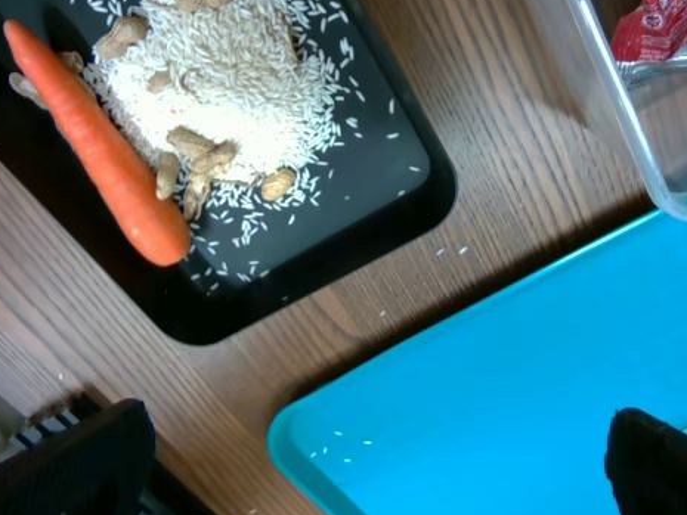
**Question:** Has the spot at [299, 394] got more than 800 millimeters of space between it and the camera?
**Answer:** no

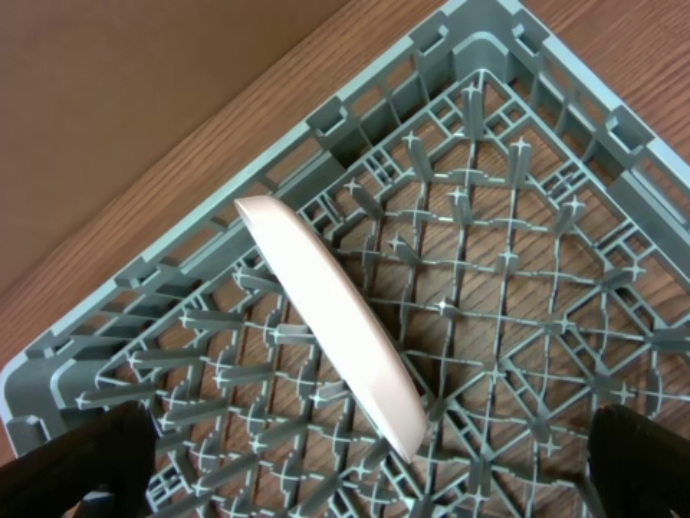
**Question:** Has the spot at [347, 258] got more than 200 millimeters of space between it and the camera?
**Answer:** yes

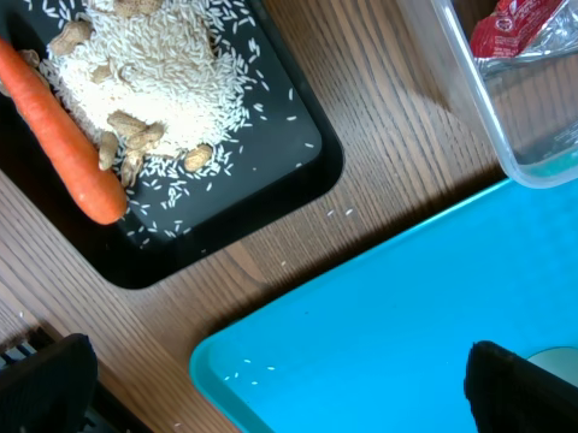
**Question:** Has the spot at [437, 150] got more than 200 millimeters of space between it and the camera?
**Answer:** yes

